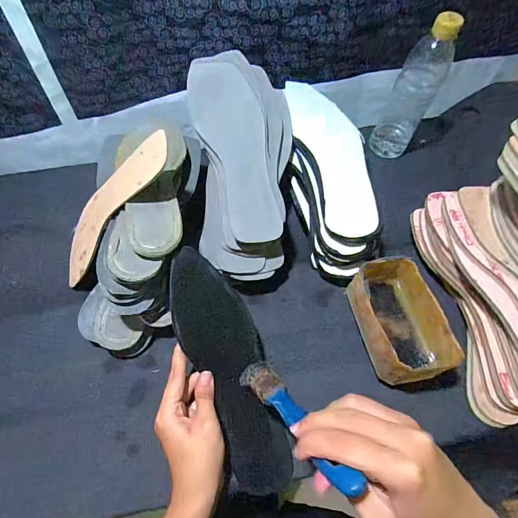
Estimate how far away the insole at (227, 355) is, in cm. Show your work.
Edges: (182, 247), (281, 493)
True size ~ 27.0 cm
Size in the image = sqrt((281 - 182)**2 + (493 - 247)**2) = 265 px
Focal length ~ 360 px
Depth = focal length * true size / size in the image = 360 * 27.0 / 265 = 36.7 cm
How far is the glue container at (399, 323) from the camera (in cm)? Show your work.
Edges: (375, 259), (428, 380)
True size ~ 14.3 cm
Size in the image = sqrt((428 - 375)**2 + (380 - 259)**2) = 132 px
Depth = focal length * true size / size in the image = 360 * 14.3 / 132 = 39.0 cm
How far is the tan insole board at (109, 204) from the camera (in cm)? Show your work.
Edges: (164, 131), (69, 262)
True size ~ 18.6 cm
Size in the image = sqrt((164 - 69)**2 + (262 - 131)**2) = 162 px
Depth = focal length * true size / size in the image = 360 * 18.6 / 162 = 41.3 cm
